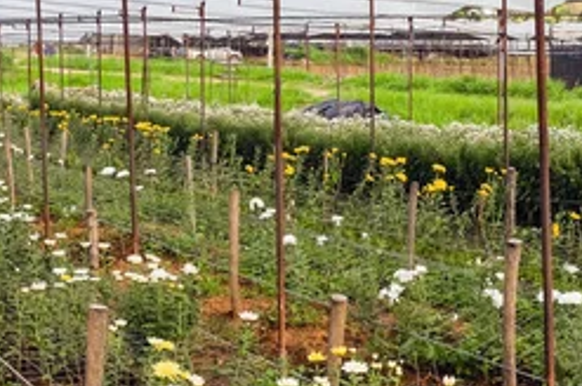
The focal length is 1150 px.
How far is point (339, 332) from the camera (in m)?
4.57
